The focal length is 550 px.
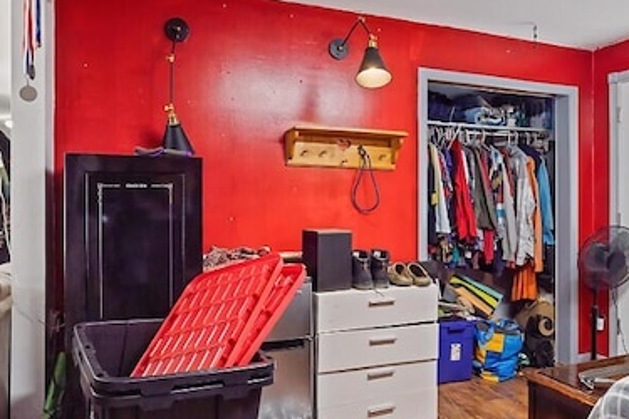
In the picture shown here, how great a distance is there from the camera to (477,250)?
3652 mm

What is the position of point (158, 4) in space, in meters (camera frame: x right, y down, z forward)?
(-0.78, -1.04, 2.85)

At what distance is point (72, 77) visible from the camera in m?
2.74

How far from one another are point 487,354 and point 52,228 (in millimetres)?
2631

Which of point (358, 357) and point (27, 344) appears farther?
point (358, 357)

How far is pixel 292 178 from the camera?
3079 mm

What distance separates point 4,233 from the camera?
2.31 m

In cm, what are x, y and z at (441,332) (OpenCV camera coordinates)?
(81, 78, 339)

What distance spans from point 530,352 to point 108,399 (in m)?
3.43

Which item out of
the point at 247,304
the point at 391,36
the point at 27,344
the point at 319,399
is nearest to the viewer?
the point at 247,304

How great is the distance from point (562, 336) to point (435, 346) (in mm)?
1486

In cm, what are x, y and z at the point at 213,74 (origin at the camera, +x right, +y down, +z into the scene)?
(-52, -71, 293)

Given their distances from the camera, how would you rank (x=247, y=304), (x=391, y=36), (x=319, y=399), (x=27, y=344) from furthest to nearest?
(x=391, y=36) → (x=319, y=399) → (x=27, y=344) → (x=247, y=304)

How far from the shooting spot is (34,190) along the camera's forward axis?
2169mm

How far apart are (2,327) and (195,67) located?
1544 millimetres

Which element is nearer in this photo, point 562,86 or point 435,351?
point 435,351

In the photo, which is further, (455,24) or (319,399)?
(455,24)

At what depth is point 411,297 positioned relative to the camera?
9.11 feet

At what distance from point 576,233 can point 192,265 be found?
9.12 feet

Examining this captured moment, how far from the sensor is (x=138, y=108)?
2.83m

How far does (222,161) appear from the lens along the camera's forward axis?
2.95 metres

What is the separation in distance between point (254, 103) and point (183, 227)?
1.05 metres

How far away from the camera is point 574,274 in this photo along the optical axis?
12.2 ft
